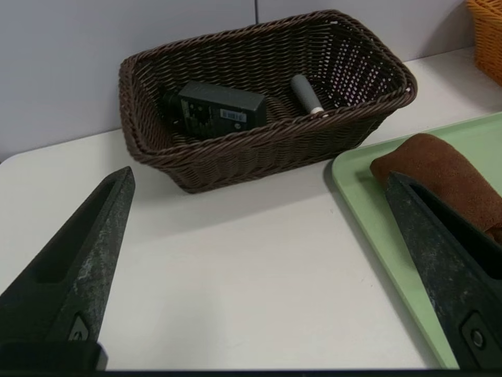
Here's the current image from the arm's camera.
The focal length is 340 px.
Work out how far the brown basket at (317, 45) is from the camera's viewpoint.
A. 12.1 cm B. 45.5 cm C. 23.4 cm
B.
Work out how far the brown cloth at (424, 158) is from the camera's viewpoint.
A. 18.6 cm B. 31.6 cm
B.
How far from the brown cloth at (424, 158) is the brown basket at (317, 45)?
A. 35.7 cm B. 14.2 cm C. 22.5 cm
C.
